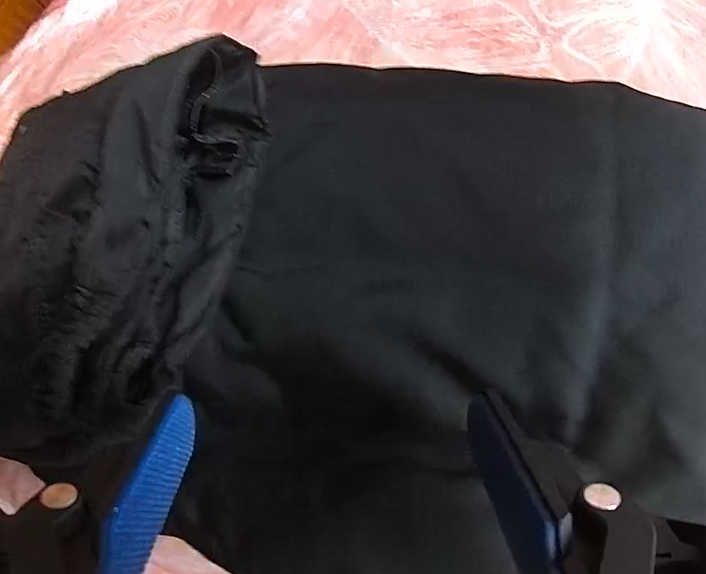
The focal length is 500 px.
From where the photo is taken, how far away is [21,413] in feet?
0.53

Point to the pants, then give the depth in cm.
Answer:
(492,230), 14.8 cm

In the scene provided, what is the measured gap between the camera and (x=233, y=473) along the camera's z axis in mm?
156

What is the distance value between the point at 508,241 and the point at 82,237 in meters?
0.14

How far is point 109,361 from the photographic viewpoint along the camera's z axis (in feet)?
0.52

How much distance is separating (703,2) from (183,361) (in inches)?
13.58

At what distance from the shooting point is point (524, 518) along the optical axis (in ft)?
0.26

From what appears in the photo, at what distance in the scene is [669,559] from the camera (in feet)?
0.21

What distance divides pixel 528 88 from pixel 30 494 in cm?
32.8

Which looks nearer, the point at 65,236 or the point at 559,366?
the point at 559,366

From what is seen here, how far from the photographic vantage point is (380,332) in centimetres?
15.2

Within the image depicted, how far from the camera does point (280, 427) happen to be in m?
0.15

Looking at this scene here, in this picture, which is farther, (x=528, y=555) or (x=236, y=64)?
(x=236, y=64)

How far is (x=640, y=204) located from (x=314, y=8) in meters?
0.27

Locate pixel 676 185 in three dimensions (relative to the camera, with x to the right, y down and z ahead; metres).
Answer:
(0.104, -0.032, 0.133)

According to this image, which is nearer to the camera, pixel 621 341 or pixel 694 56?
pixel 621 341

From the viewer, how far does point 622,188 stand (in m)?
0.14

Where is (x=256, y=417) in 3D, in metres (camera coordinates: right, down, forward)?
(-0.032, 0.043, 0.160)
